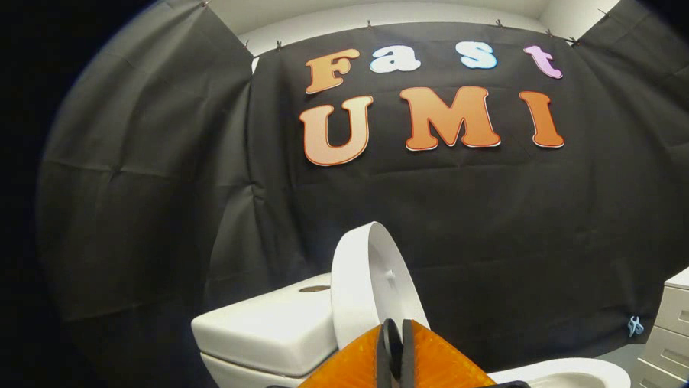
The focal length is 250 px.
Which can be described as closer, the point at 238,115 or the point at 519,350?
the point at 519,350

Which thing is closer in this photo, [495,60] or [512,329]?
[512,329]

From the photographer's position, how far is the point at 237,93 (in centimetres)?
122.1

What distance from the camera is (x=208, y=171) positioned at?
101.4 cm

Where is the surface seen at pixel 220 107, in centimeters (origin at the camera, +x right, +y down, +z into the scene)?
(-65.4, -51.5, 110.6)

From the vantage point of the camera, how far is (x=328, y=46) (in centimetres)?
126.2

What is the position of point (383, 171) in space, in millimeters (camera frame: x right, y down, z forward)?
(156, -104, 1000)

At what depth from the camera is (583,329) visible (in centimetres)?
57.3

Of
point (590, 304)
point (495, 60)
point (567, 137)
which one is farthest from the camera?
point (495, 60)

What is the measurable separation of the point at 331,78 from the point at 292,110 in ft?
0.902

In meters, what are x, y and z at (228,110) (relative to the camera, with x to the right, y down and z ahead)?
(-0.632, -0.510, 1.160)

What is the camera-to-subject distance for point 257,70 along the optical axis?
134.3 centimetres

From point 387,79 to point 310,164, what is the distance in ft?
1.941

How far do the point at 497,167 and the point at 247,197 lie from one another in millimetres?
1115

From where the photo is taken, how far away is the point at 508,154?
876mm

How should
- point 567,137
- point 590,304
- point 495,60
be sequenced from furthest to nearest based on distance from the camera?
point 495,60, point 567,137, point 590,304

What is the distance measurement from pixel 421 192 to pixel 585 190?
2.593ft

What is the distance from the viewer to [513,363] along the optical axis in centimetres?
65.9

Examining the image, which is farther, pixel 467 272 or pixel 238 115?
pixel 238 115

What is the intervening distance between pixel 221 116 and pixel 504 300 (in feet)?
5.271

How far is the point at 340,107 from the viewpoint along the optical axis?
1130 millimetres

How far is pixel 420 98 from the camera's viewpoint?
1.025 m

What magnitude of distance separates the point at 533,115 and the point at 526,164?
1.053 ft
